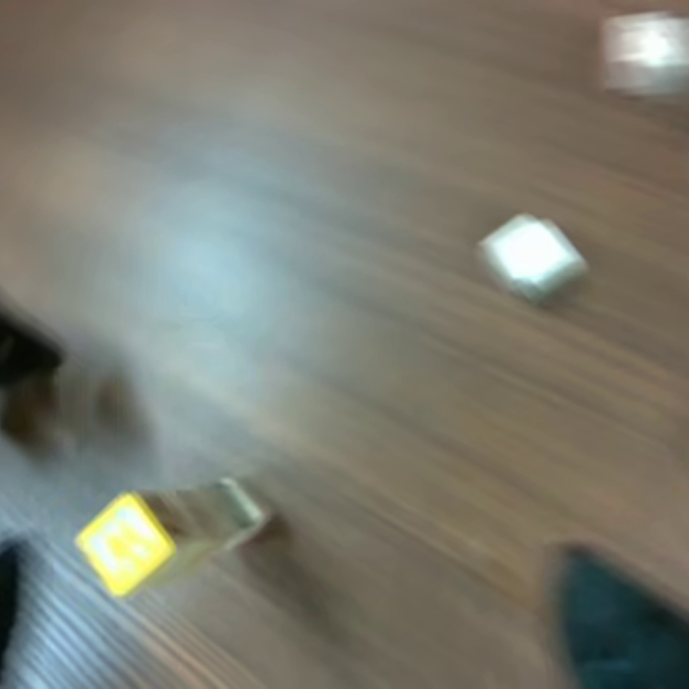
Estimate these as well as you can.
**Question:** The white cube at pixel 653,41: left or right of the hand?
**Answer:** Right

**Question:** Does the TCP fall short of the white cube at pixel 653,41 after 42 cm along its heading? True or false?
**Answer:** False

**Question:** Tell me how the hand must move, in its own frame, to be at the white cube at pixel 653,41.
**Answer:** 20.5 cm to the right / 8.2 cm up / 32.3 cm forward

